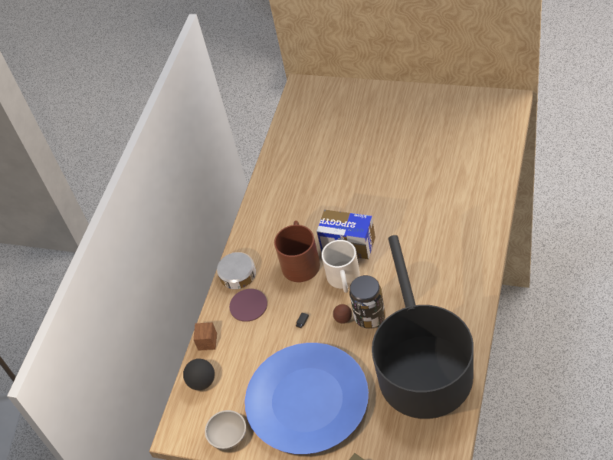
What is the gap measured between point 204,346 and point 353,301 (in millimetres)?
344

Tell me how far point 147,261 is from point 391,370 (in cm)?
74.1

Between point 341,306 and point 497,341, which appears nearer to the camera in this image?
point 341,306

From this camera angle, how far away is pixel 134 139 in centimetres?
236.8

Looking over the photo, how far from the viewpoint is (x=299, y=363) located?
2.114 metres

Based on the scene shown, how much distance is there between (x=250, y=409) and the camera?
6.740 ft

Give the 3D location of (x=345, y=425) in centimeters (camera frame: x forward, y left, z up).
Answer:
(200.4, -7.9, -38.9)

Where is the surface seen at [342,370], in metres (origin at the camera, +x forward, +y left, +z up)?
(2.085, -0.074, -0.292)

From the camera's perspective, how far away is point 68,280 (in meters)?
2.133

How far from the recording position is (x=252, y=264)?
2.261 metres

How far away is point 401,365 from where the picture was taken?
2079 mm

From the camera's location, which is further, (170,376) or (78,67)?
(78,67)

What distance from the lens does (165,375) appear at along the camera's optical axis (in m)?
2.687

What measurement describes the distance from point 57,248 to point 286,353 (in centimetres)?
166.8

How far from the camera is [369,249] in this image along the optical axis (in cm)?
226.0

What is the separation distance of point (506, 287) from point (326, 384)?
50.00 inches

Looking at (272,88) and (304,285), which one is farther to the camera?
(272,88)
